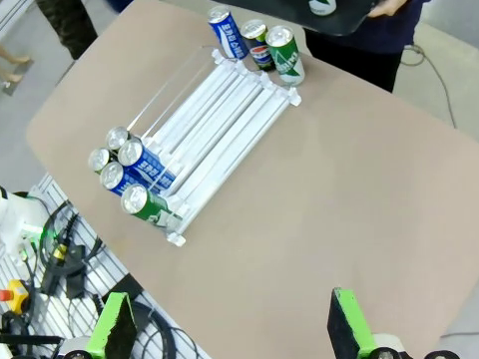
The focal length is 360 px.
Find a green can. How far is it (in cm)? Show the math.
Pixel: (283, 50)
Edges: (273, 59), (298, 51)
Span in pixels = √((298 − 273)² + (59 − 51)²) = 26 px
Actual span ≈ 5.0 cm
Depth = focal length × actual span / span in pixels = 360 × 5.0 / 26 = 69.2 cm
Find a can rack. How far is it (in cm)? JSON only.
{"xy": [217, 111], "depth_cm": 76.5}
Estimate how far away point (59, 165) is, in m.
0.90
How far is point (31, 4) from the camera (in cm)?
341.0
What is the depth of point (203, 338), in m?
0.61
